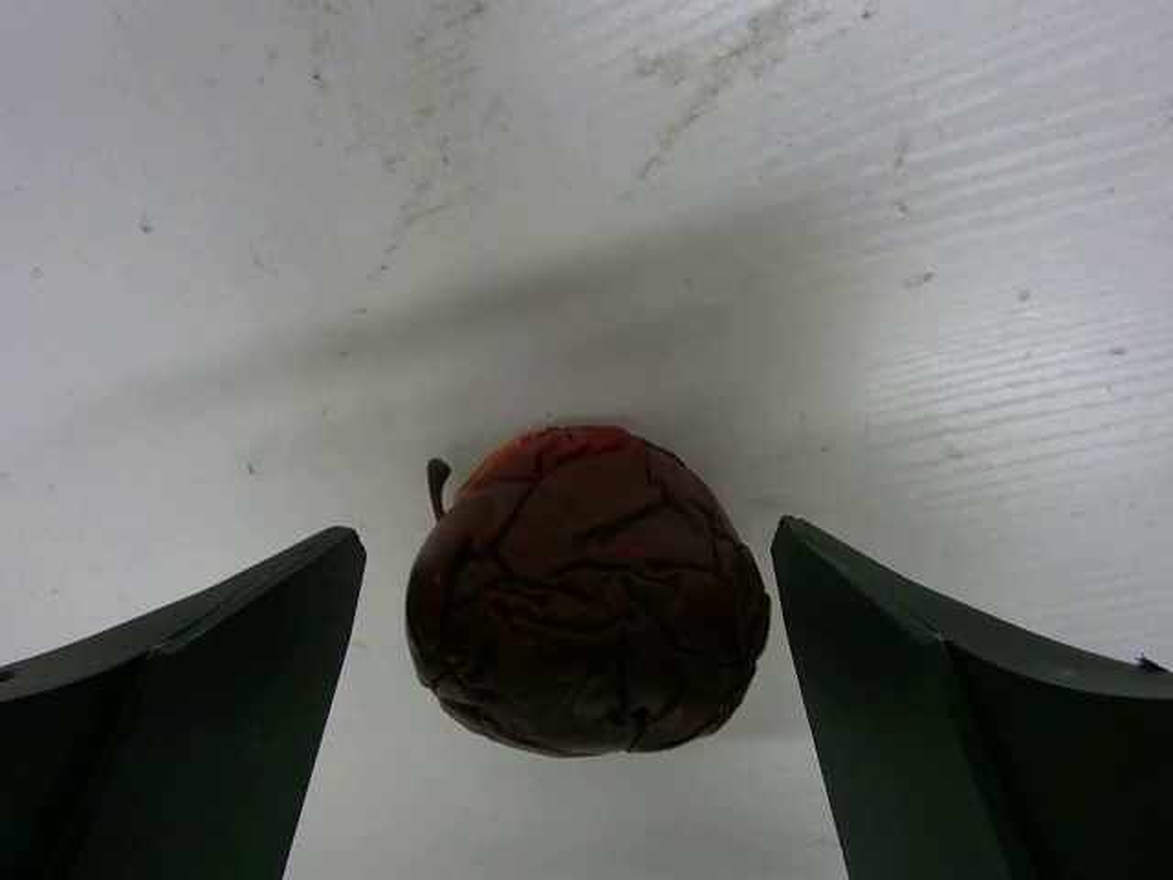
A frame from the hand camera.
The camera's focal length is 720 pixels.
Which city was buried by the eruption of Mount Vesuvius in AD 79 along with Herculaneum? Pompeii was buried along with Herculaneum in that eruption.
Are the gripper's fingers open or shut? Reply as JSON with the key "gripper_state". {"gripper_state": "open"}
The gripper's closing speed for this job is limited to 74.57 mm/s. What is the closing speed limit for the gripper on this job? The gripper's closing speed is limited to 74.57 mm/s.
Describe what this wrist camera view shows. A dark, wrinkled, reddish-brown object that looks like a shrivelled fruit sits on a pale surface with smudges and specks on it. Two black gripper fingers reach in from the lower left and lower right, one on each side of it.
In this image, is the dark apple seen at column 583, row 587 narrower than 10 centimeters? (yes/no) yes
Between the table seen at column 550, row 184 and the dark apple seen at column 583, row 587, which is at greater depth? Tell me briefly. The table is the more distant one.
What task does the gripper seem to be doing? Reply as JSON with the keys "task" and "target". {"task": "apparently picking up or putting down an object", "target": "dark wrinkled fruit-like object"}
